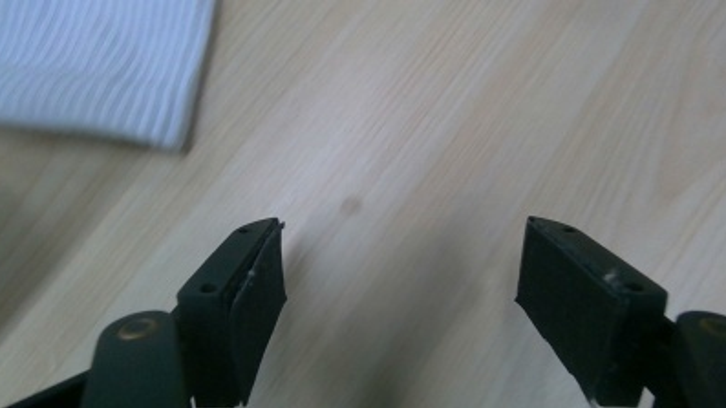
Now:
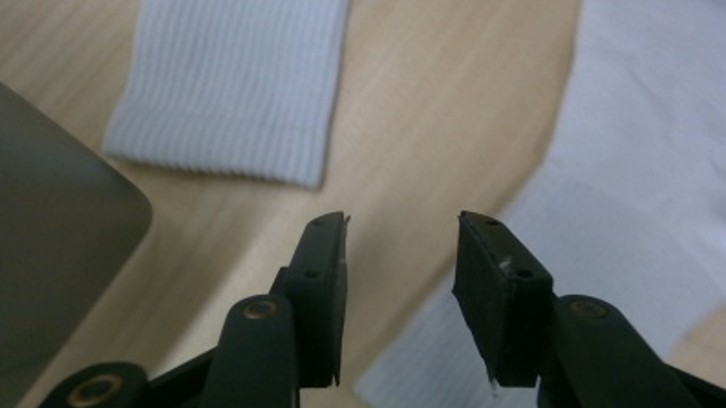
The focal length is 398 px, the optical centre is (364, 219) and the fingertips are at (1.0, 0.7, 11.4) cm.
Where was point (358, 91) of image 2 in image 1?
[230, 47]
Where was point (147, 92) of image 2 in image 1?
out of view
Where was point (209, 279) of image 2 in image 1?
[50, 254]
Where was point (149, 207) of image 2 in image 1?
out of view
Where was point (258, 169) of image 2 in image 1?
[103, 127]
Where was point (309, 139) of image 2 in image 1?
[169, 95]
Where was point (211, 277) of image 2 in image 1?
[52, 252]
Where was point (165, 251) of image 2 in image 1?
[0, 222]
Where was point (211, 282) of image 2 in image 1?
[52, 258]
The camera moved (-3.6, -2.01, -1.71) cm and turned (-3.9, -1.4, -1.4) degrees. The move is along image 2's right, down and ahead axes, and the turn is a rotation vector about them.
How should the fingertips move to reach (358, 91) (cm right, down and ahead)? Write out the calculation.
In image 1: (230, 47)
Lens distortion: small
Without the rotation = (230, 47) rotated by (3.9, 1.4, 1.4) degrees = (241, 12)
Parallax in x = 241 - 358 = -117 px
Pixels from centre = 241 - 364 = -123 px
Depth = (focal length × move right - pixels from centre × move ahead) / parallax = (398 × (-3.6) - (-123) × (-1.71)) / (-117) = (-1432.8 - 210.33) / (-117) = -1643.13 / (-117) = 14.0 cm
Right of the camera = (x - centre x) × depth / focal length = (358 - 364) × 14.0 / 398 = -0.2 cm
Down from the camera = (y - centre y) × depth / focal length = (91 - 219) × 14.0 / 398 = -4.5 cm
From the fingertips = (right, down, depth) - fingertips = (-0.2, -4.5, 14.0) - (1.0, 0.7, 11.4) = (-1.2, -5.2, 2.6) cm
Is that point where the fingertips would close? no
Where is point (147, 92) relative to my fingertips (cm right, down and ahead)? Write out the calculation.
In image 1: out of view, so can't triangulate
Estimated depth ≈ 13.8 cm
Right of the camera = (x - centre x) × depth / focal length = (147 - 364) × 13.8 / 398 = -7.5 cm
Down from the camera = (y - centre y) × depth / focal length = (92 - 219) × 13.8 / 398 = -4.4 cm
From the fingertips = (right, down, depth) - fingertips = (-7.5, -4.4, 13.8) - (1.0, 0.7, 11.4) = (-8.5, -5.1, 2.4) cm
Is that point where the fingertips would close? no
